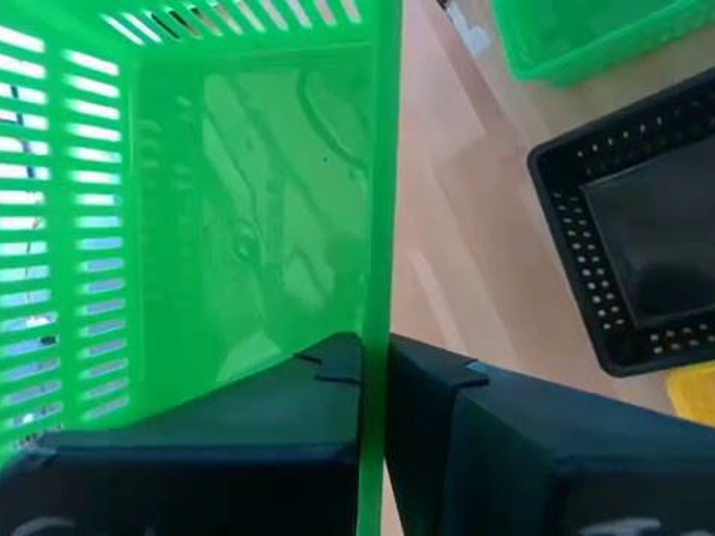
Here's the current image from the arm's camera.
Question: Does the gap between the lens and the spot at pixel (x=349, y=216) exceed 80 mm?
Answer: yes

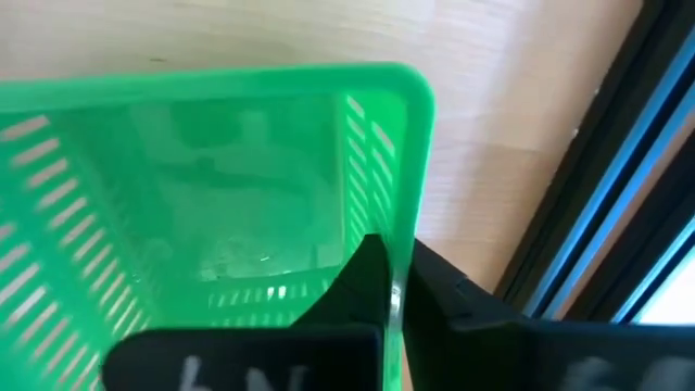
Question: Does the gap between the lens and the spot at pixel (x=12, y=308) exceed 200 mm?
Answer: no

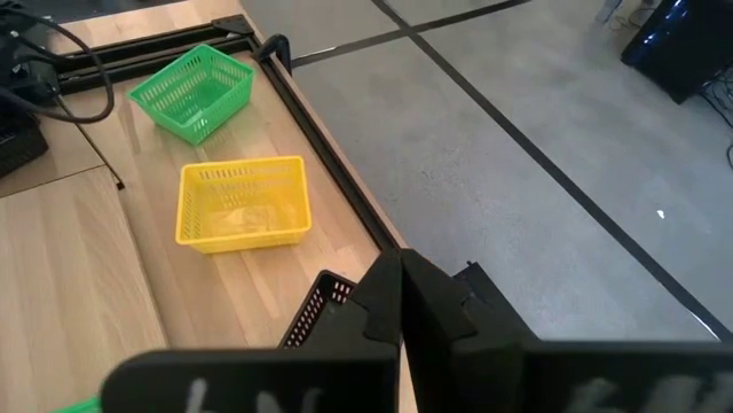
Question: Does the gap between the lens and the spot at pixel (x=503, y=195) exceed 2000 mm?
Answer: no

